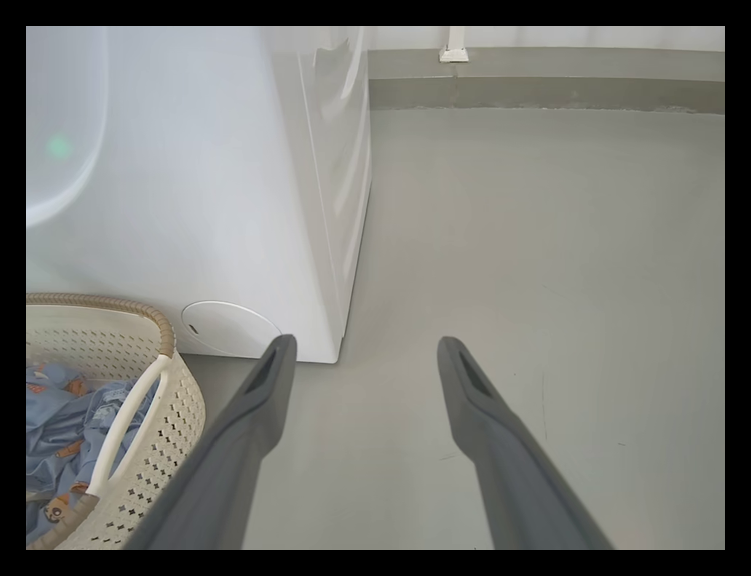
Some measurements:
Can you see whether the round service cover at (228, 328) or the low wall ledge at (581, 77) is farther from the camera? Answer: the low wall ledge
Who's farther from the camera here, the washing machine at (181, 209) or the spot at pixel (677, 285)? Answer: the spot at pixel (677, 285)
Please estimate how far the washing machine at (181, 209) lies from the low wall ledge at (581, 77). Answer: 91.5 cm
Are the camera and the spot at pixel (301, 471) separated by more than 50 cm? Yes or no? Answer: no
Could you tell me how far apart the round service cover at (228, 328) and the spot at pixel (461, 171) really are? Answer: 52.5 cm
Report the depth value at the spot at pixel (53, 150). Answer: 23.5 cm
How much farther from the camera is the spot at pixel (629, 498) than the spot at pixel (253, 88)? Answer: 15.2 cm
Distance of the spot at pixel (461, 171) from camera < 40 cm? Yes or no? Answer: no
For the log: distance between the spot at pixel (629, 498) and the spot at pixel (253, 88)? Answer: 43.3 cm
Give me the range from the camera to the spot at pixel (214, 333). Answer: 37.3 cm
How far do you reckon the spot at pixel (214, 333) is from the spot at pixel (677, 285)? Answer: 57.8 cm
